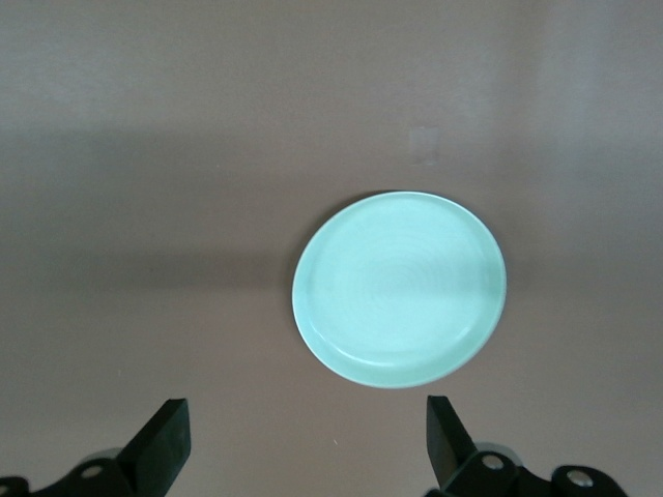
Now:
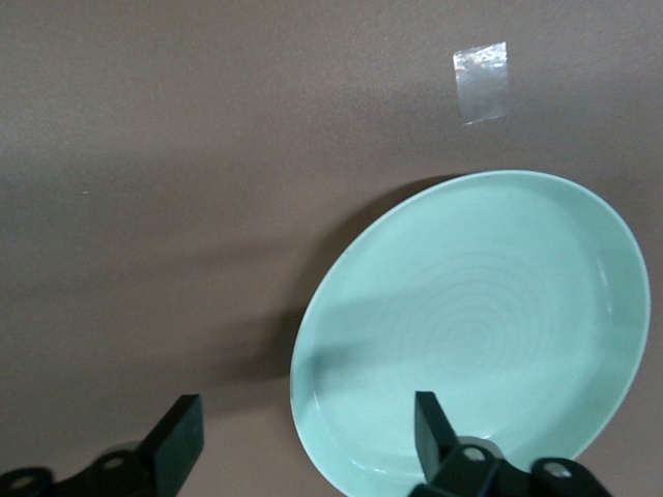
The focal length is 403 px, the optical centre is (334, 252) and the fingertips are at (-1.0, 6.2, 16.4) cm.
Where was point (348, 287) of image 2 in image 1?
[332, 240]
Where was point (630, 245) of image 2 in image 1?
[496, 248]
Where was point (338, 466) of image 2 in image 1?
[314, 340]
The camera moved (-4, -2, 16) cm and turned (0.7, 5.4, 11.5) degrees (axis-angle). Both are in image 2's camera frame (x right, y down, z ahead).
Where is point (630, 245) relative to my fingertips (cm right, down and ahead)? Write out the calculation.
Same point in image 1: (496, 248)
Lens distortion: small
Corrected for the turn = (496, 248) rotated by (-0.7, -5.4, -11.5) degrees = (450, 225)
Disparity in x = 450 - 630 = -180 px
Pixels from centre = 450 - 334 = 116 px
Depth = (focal length * move right - pixels from centre * move ahead) / disparity = (403 * (-4) - 116 * 16) / (-180) = (-1612 - 1856) / (-180) = -3468 / (-180) = 19.3 cm
Right of the camera = (x - centre x) * depth / focal length = (630 - 334) * 19.3 / 403 = 14.2 cm
Down from the camera = (y - centre y) * depth / focal length = (245 - 252) * 19.3 / 403 = -0.3 cm
Offset = (right, down, depth) - fingertips = (14.2, -0.3, 19.3) - (-1.0, 6.2, 16.4) = (15.2, -6.5, 2.9) cm
Would the fingertips close on that exact spot? no
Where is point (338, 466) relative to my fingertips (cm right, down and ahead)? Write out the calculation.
Same point in image 1: (314, 340)
Lens distortion: small
Corrected for the turn = (314, 340) rotated by (-0.7, -5.4, -11.5) degrees = (294, 352)
Disparity in y = 352 - 466 = -114 px
Pixels from centre = 352 - 252 = 100 px
Depth = (focal length * move down - pixels from centre * move ahead) / disparity = (403 * (-2) - 100 * 16) / (-114) = (-806 - 1600) / (-114) = -2406 / (-114) = 21.1 cm
Right of the camera = (x - centre x) * depth / focal length = (338 - 334) * 21.1 / 403 = 0.2 cm
Down from the camera = (y - centre y) * depth / focal length = (466 - 252) * 21.1 / 403 = 11.2 cm
Offset = (right, down, depth) - fingertips = (0.2, 11.2, 21.1) - (-1.0, 6.2, 16.4) = (1.2, 5.0, 4.7) cm
Would the fingertips close on that exact spot? no
